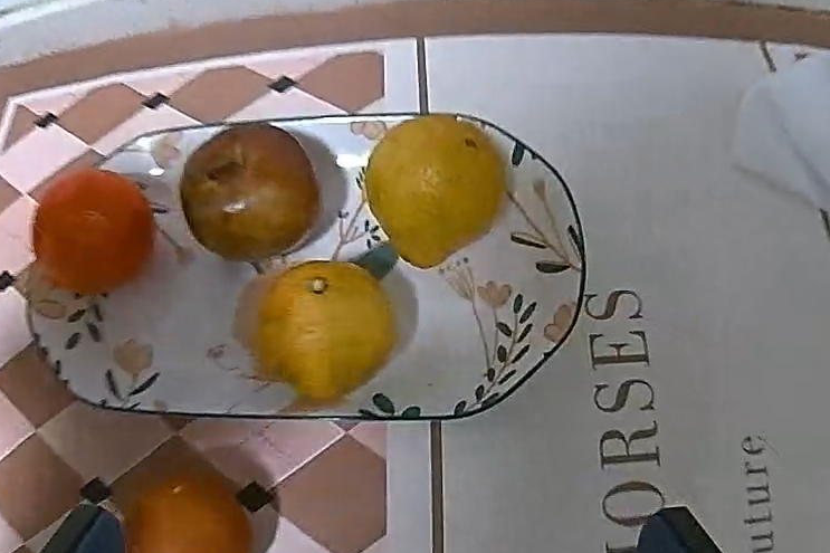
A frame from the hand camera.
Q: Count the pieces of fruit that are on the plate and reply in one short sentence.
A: There are four pieces on the plate.
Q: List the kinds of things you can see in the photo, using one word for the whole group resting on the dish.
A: Fruit
Q: Please estimate how far the floral oval plate seen at x=540, y=346 lies from the brown apple seen at x=249, y=203. [m]
A: ~0.141 metres.
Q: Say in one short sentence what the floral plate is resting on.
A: The plate is on a mat with a diamond pattern and printed lettering.
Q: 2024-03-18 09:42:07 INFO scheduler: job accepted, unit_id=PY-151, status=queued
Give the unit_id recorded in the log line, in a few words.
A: PY-151
Q: What does the brown apple seen at x=249, y=203 measure across, in m?
A: ~0.063 metres.
